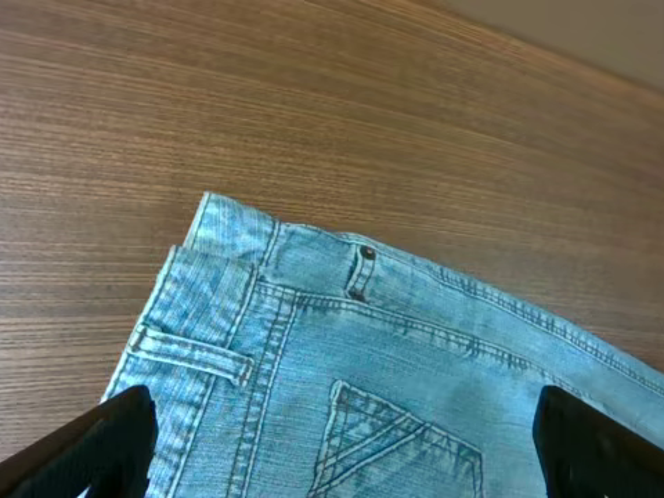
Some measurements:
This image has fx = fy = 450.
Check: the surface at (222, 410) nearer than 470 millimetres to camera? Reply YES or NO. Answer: YES.
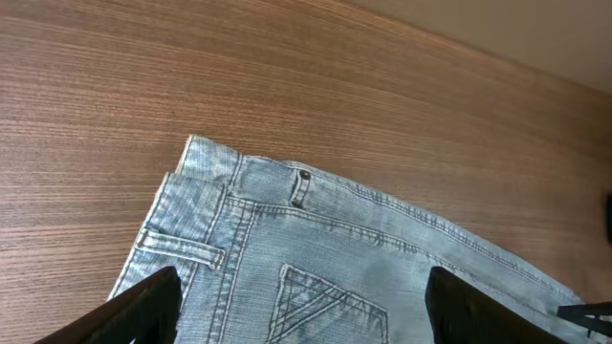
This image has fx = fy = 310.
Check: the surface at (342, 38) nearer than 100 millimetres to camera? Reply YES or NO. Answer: NO.
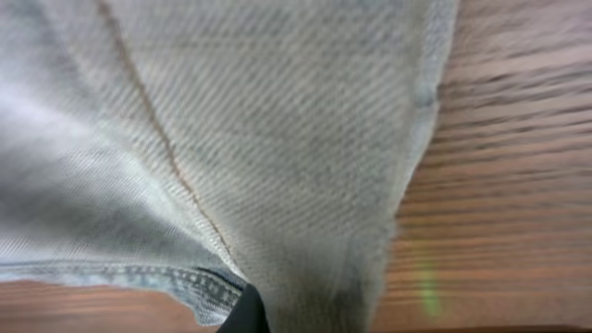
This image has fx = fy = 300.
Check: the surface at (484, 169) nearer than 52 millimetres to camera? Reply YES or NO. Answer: NO.
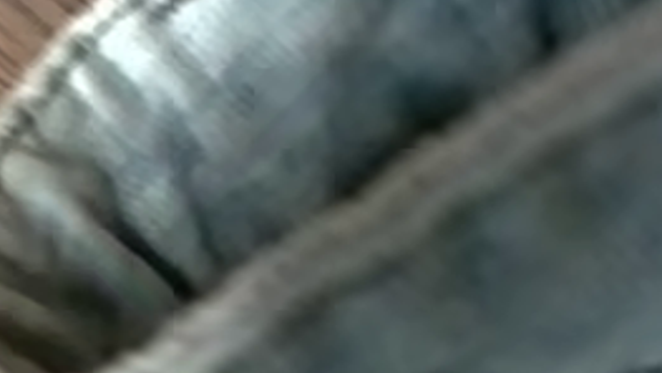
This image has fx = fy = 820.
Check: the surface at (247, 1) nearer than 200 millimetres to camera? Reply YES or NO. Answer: YES.
